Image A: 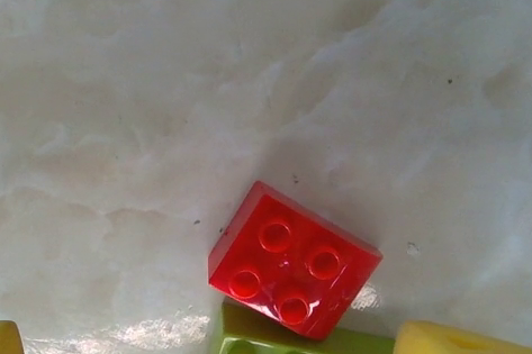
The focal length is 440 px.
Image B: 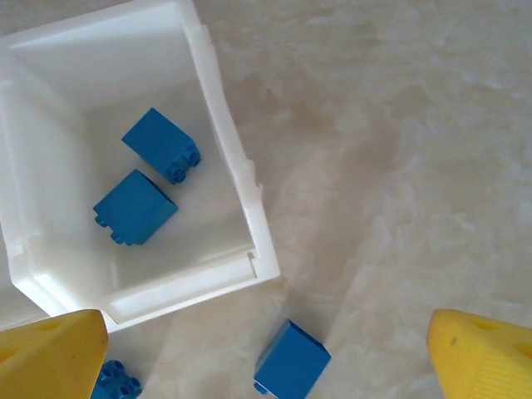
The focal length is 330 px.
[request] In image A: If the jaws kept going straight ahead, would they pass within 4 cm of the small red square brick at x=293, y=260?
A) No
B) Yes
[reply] B
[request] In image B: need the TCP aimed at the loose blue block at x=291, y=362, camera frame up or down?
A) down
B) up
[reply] A
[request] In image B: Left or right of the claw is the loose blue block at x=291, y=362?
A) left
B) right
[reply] B
